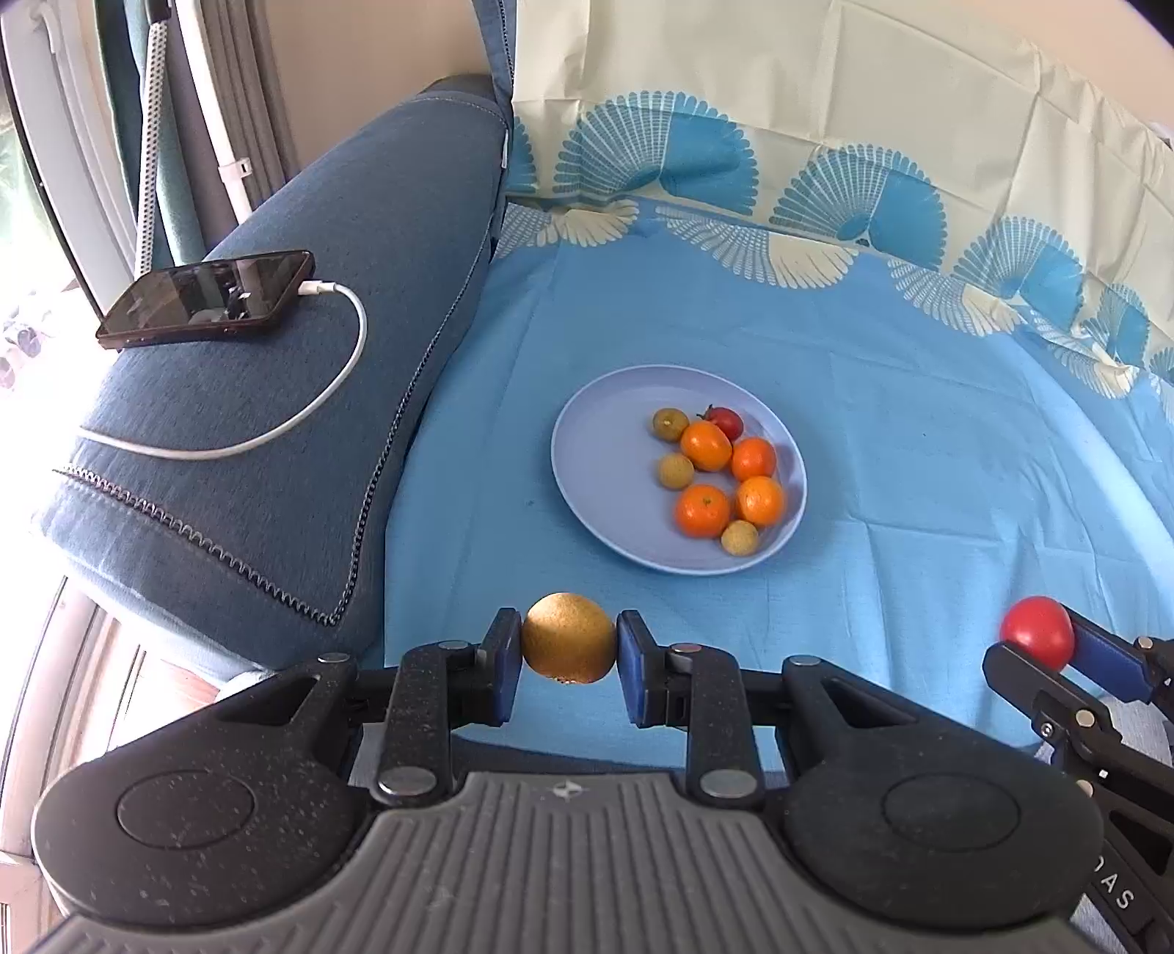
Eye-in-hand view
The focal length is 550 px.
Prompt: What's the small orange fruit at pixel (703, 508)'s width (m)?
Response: about 0.040 m

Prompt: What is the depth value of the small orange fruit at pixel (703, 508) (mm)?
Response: about 369 mm

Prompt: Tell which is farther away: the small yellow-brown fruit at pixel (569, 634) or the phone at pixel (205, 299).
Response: the phone

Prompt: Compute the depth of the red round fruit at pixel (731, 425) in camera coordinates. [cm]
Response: about 42.6 cm

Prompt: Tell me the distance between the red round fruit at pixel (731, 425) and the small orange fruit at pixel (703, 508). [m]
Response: about 0.094 m

